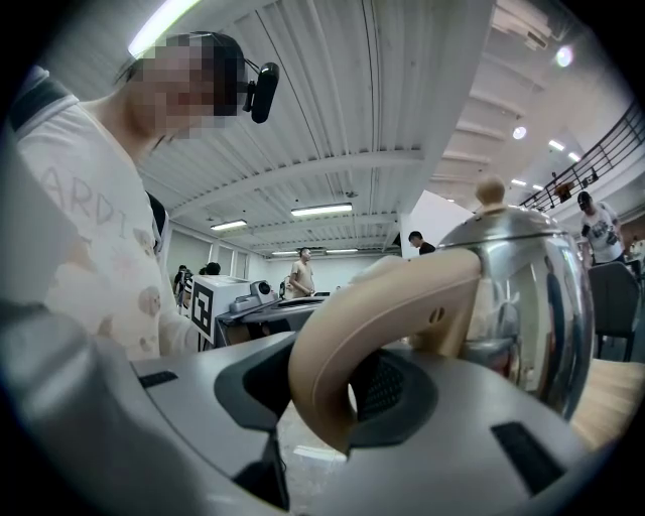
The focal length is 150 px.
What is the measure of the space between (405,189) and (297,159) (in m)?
1.93

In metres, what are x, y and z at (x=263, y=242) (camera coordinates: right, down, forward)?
(-2.123, -0.538, 5.024)

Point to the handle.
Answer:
(373, 324)

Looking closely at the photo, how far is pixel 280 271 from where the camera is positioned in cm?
551.2

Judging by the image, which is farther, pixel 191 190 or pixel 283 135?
pixel 191 190

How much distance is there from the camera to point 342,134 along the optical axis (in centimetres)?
153.9

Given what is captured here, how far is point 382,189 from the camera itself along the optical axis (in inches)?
102.37

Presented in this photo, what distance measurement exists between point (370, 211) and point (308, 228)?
165.1 centimetres

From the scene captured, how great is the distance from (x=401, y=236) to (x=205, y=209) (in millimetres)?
4558

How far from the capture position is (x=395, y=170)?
2.09m

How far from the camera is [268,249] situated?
506.3cm

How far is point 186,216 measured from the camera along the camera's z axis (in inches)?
123.97

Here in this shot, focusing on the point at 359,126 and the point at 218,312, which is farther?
the point at 359,126

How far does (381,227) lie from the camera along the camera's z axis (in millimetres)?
4257

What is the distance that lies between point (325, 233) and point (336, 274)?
1618 millimetres

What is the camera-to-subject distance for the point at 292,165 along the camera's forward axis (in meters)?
2.03

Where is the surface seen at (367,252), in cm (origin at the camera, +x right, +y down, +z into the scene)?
(154.5, -20.0, 543.7)

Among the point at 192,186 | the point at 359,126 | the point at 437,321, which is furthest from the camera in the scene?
the point at 192,186
